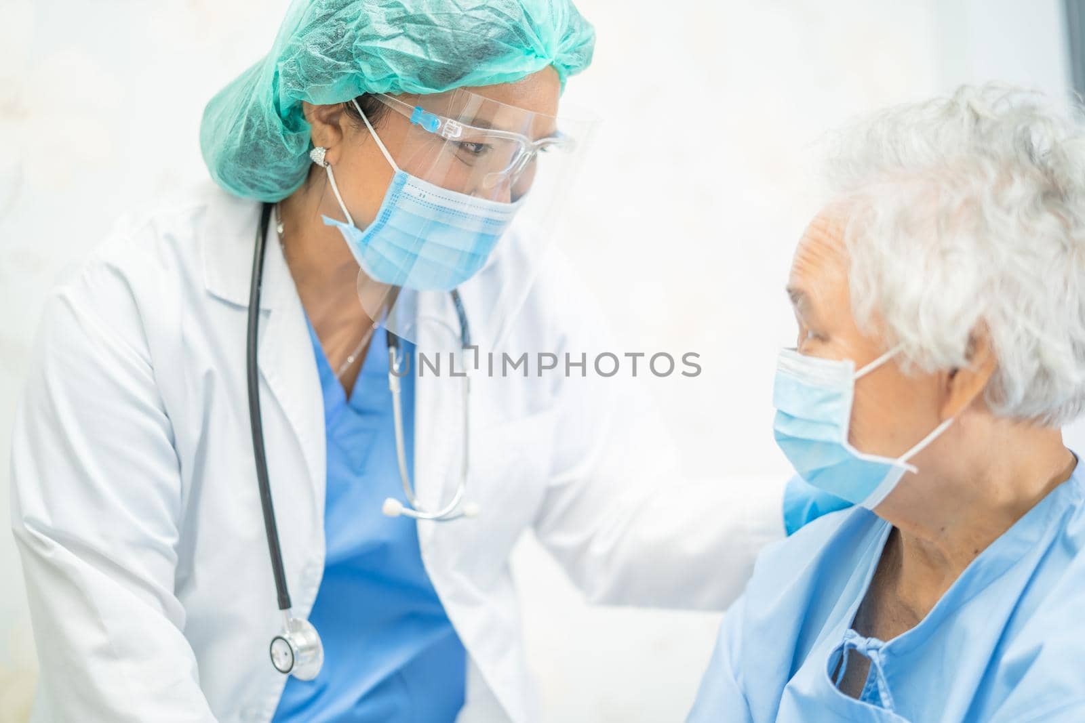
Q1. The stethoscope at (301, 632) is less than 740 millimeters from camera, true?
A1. no

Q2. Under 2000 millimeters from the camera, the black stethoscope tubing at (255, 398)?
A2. yes

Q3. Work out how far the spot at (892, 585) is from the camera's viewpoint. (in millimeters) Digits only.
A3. 1094

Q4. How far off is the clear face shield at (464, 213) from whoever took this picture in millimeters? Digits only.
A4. 1140

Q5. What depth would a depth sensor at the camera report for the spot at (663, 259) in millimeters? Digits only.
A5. 1654

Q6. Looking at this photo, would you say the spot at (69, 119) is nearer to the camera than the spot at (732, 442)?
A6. yes

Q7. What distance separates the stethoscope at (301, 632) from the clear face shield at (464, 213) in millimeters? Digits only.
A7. 353

